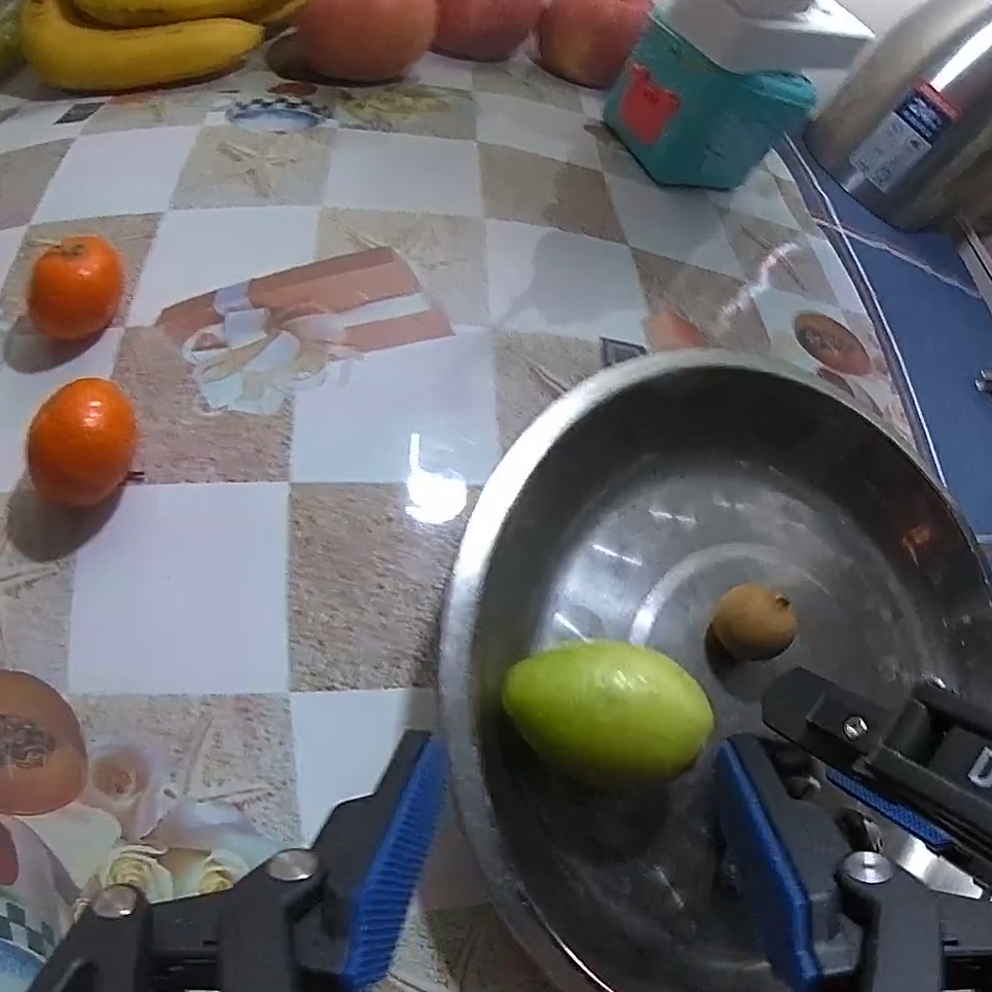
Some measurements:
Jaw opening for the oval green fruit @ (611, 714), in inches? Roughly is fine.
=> About 2 inches
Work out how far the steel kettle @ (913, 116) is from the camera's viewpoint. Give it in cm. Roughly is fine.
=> About 31 centimetres
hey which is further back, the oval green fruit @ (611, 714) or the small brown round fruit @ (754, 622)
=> The small brown round fruit
